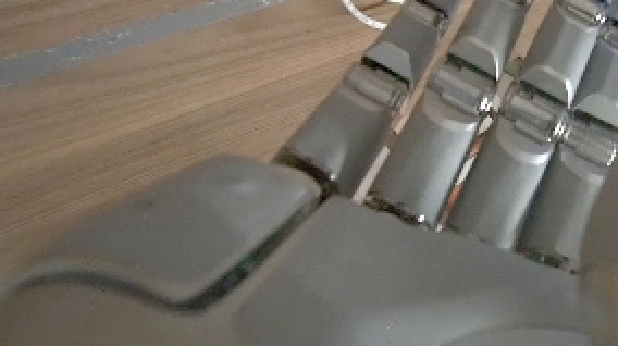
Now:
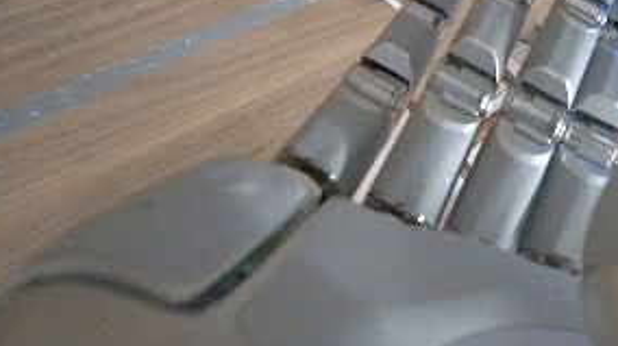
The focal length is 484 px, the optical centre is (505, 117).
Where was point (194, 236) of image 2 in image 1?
on the gripper
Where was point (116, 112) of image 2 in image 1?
[31, 107]
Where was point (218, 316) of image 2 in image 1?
on the gripper
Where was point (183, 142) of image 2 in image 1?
[115, 148]
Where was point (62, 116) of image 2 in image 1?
out of view
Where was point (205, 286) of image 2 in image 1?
on the gripper
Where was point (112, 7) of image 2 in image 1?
out of view
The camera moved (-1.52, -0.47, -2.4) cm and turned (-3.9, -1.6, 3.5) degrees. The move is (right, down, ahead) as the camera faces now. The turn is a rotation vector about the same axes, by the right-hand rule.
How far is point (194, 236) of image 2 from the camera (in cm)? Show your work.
In image 1: it moves with the camera, so can't triangulate
Depth: about 6.2 cm
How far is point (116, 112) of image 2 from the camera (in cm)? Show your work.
In image 1: (31, 107)
Lens distortion: small
Corrected for the turn = (31, 107) rotated by (3.9, 1.6, -3.5) degrees = (55, 103)
Parallax in x = 55 - 116 = -61 px
Pixels from centre = 55 - 505 = -450 px
Depth = (focal length * move right - pixels from centre * move ahead) / parallax = (484 * (-1.52) - (-450) * (-2.4)) / (-61) = (-735.68 - 1080) / (-61) = -1815.68 / (-61) = 29.8 cm
